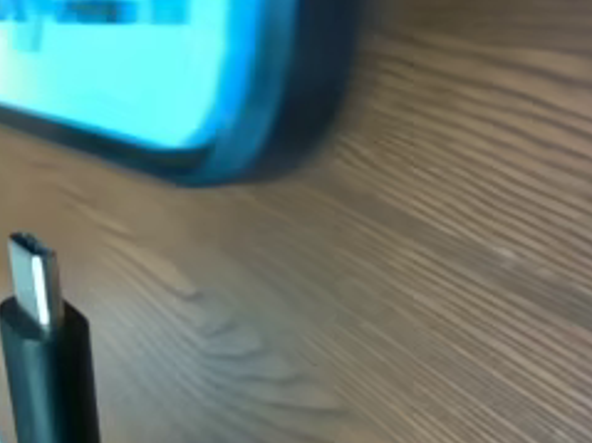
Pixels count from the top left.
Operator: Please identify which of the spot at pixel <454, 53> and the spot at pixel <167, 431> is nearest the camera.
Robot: the spot at pixel <454, 53>
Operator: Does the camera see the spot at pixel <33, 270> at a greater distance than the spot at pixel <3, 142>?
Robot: no
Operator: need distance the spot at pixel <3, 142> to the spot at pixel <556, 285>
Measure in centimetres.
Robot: 58.8 cm
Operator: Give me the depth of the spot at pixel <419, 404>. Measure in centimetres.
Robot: 34.9 cm
